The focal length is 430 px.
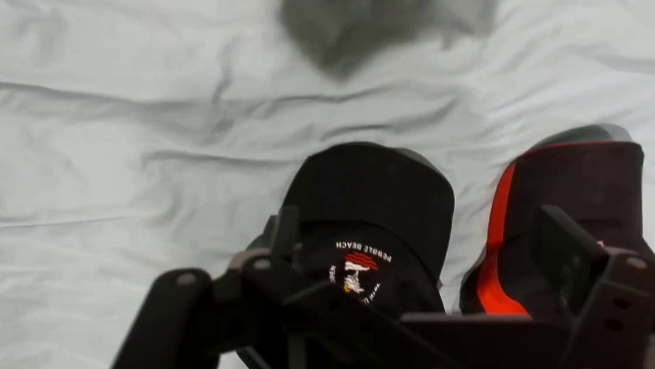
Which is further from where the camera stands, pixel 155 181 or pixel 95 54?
pixel 155 181

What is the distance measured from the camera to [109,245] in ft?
1.48

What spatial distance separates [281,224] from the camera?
142 mm

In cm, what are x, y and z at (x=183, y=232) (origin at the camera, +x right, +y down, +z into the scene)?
(-14.7, 4.9, 44.4)

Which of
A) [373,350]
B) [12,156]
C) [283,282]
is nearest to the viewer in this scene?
[373,350]

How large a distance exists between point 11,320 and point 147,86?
1.048ft

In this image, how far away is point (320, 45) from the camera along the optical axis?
37.1 centimetres

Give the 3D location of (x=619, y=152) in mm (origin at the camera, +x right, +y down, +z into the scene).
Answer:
(262, -29, 377)

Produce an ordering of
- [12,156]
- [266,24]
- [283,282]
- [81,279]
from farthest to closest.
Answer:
[81,279], [12,156], [266,24], [283,282]

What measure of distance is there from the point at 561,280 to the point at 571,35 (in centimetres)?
30.8

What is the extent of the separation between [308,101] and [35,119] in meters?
0.25

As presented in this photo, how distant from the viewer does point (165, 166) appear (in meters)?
0.42

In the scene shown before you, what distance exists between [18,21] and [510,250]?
48.9 centimetres

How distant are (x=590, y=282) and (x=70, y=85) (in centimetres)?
42.5

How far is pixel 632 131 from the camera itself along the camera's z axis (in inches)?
15.51

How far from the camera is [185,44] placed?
37.6 cm

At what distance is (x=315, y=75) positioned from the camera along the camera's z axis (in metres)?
0.38

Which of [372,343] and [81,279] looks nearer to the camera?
[372,343]

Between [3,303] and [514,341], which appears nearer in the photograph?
[514,341]

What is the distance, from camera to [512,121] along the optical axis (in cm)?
39.2

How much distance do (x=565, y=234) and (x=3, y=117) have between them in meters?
0.47

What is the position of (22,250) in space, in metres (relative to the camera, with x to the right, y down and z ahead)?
(-0.317, 0.069, 0.454)

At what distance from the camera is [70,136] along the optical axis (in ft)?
1.34
